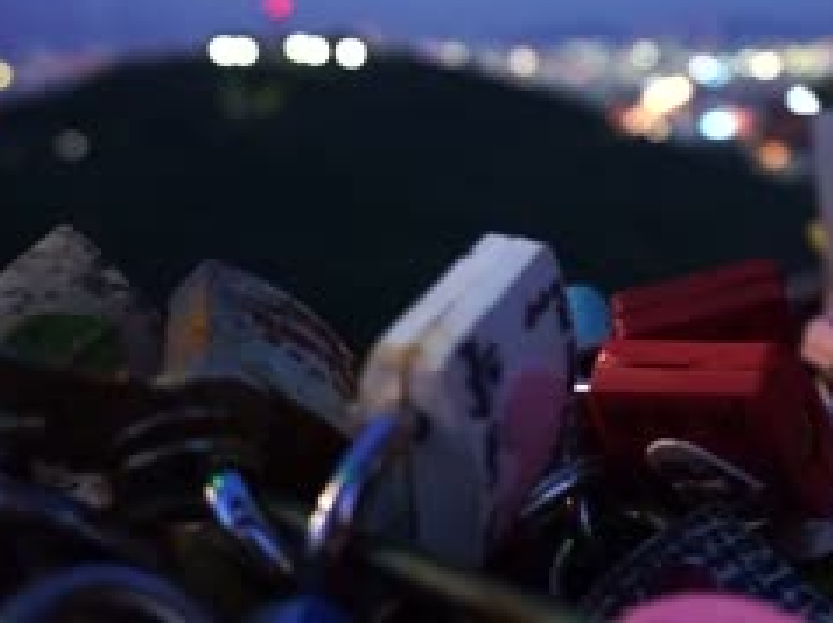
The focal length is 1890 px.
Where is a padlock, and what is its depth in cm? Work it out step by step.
Pixel: (474, 393)
Edge pixels: (439, 554), (509, 239)
Apparent size = √((509 - 439)² + (554 - 239)²) = 323 px
Actual size ≈ 5.2 cm
Depth = focal length · actual size / apparent size = 1890 · 5.2 / 323 = 30.4 cm
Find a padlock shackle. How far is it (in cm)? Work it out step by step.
Pixel: (351, 491)
Edge pixels: (302, 579), (397, 411)
Apparent size = √((397 - 302)² + (579 - 411)²) = 193 px
Actual size ≈ 2.8 cm
Depth = focal length · actual size / apparent size = 1890 · 2.8 / 193 = 27.4 cm
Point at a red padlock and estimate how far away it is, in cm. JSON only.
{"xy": [719, 411], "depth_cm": 31.6}
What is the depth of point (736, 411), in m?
0.315
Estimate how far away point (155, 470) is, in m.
0.295
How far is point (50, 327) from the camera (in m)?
0.342
